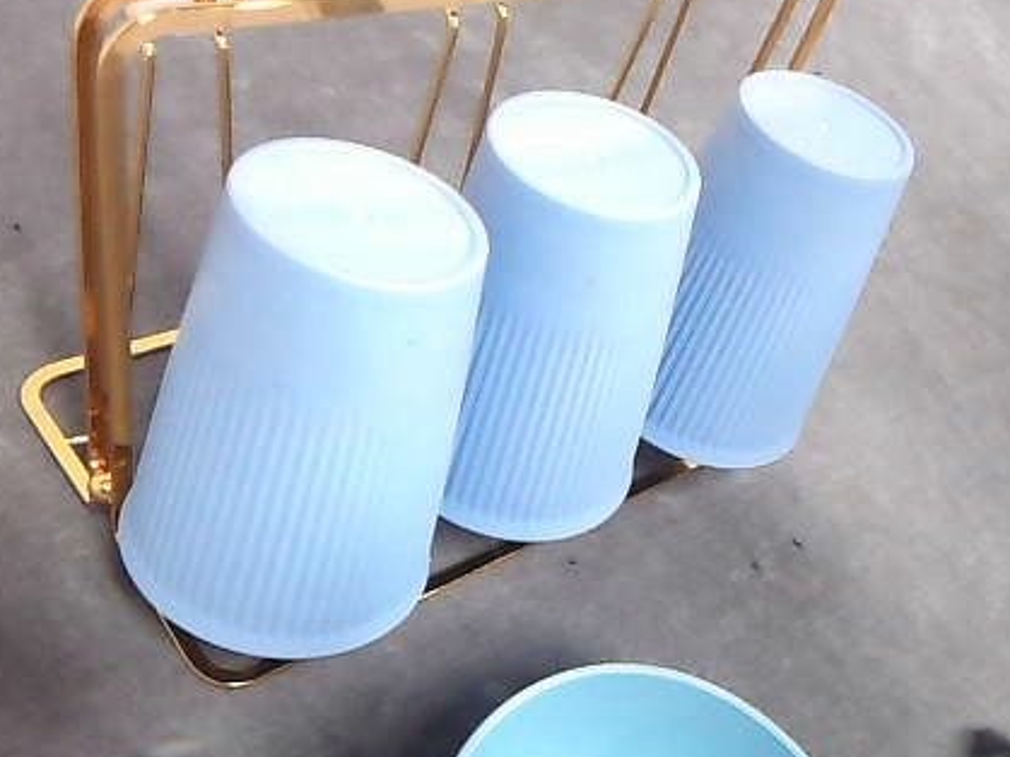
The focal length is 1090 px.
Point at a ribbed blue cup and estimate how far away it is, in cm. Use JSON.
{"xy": [280, 514], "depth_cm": 25.4}
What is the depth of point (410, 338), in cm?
23.2
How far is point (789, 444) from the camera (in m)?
0.386
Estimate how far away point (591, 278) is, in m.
0.270
